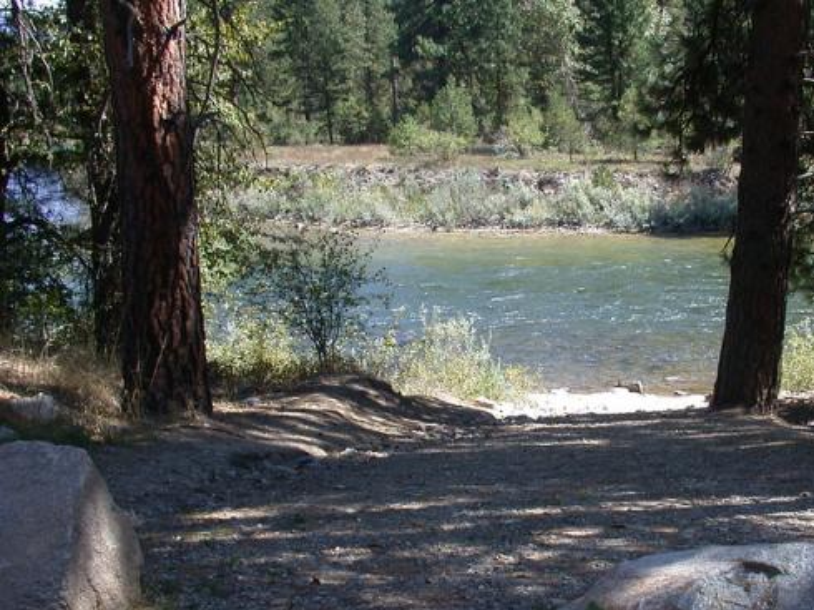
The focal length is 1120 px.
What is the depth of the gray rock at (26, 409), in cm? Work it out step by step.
Endpoints: (0, 408), (60, 408)
Physical size ≈ 40.8 cm
Size in the image = 60 - 0 = 60 px
Depth = focal length * physical size / size in the image = 1120 * 40.8 / 60 = 761.6 cm
